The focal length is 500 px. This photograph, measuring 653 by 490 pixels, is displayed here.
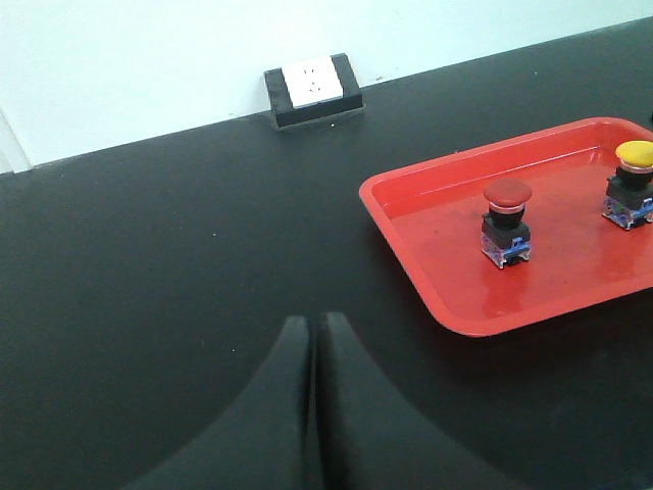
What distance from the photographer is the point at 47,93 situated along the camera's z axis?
2.638ft

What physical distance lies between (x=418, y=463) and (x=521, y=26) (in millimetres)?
998

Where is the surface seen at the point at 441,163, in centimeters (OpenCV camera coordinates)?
(14.3, -6.8, 58.3)

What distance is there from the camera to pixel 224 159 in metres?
0.76

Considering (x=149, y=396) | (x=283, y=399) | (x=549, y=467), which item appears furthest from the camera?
(x=149, y=396)

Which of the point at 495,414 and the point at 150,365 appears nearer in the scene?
the point at 495,414

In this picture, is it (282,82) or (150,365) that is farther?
(282,82)

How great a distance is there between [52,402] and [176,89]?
0.56 meters

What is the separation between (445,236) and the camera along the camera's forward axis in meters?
0.52

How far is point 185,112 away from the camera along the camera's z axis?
0.87m

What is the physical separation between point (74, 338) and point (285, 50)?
56.6 cm

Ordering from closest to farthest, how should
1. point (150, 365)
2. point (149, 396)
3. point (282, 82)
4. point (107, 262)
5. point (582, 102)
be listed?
point (149, 396), point (150, 365), point (107, 262), point (582, 102), point (282, 82)

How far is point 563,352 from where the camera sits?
384 mm

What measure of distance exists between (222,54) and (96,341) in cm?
52.5

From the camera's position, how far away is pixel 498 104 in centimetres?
75.4

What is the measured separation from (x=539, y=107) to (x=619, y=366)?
458 mm

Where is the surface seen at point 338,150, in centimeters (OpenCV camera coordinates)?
(3.1, -10.4, 72.4)

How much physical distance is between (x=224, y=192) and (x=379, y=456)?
630mm

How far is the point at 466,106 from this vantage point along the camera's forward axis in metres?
0.77

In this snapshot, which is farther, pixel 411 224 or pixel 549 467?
pixel 411 224

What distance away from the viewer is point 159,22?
784 millimetres

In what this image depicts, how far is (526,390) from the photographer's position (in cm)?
36.4

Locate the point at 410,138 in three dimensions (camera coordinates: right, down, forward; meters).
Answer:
(0.133, -0.120, 0.717)
